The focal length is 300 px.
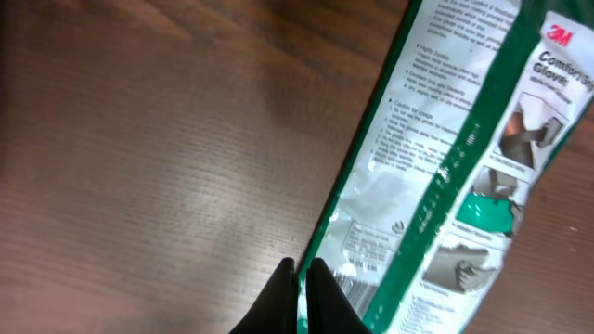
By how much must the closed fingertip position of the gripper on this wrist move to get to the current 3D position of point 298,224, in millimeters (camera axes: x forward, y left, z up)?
(111, -1, -5)

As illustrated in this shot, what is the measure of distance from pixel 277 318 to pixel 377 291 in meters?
0.166

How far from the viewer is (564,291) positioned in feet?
0.780

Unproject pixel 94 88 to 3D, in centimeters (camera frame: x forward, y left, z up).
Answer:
(17.4, 11.9, 4.6)

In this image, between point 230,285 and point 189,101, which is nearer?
point 189,101

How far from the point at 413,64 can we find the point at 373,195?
82mm

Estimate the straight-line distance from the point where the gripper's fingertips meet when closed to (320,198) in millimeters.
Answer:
108

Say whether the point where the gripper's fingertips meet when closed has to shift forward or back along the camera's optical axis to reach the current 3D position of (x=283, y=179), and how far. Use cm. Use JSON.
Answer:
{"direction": "forward", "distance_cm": 10.1}

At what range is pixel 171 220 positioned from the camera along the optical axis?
199 mm

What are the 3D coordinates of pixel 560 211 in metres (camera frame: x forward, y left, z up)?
(0.217, -0.190, -0.032)

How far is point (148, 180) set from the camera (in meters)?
0.191

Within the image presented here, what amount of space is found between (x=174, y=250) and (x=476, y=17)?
0.235 m

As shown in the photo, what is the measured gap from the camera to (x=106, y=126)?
180 millimetres

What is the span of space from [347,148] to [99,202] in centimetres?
16.3

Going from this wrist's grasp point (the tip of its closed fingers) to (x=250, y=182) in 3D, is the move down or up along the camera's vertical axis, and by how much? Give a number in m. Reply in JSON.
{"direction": "up", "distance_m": 0.024}

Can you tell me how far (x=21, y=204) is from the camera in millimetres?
189

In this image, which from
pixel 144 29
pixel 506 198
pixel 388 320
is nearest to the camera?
pixel 144 29

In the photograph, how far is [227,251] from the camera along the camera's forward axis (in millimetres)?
208

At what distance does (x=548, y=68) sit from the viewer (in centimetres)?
17.4

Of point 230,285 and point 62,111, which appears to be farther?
point 230,285

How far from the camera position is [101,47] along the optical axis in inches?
6.62

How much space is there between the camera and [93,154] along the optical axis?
0.184 meters

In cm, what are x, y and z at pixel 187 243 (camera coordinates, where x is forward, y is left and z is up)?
(20.5, 7.6, -5.2)

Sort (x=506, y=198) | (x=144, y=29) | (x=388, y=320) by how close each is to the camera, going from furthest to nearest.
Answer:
(x=388, y=320) → (x=506, y=198) → (x=144, y=29)

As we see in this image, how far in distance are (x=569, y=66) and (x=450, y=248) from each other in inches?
5.12

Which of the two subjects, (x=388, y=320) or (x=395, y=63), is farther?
(x=388, y=320)

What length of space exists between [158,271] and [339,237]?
0.127 metres
